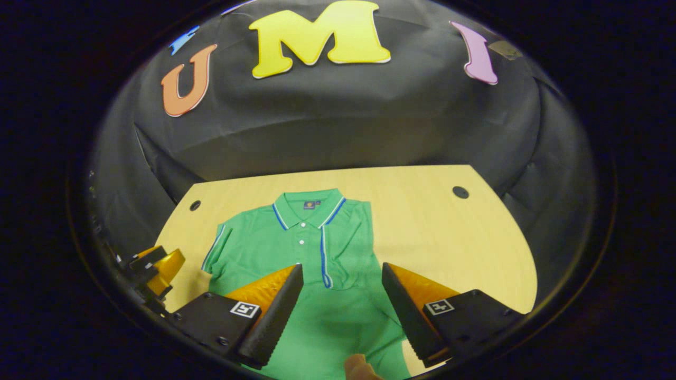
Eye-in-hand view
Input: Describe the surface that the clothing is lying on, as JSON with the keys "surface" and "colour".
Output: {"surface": "table", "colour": "light wood"}
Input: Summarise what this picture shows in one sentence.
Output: A wide-angle view past two black and orange gripper fingers shows a green polo shirt laid on a light wooden table, with colourful letters on a black backdrop behind it.
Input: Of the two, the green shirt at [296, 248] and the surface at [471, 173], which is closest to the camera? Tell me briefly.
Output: The green shirt at [296, 248].
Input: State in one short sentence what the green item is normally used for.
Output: It is worn as clothing on the upper body.
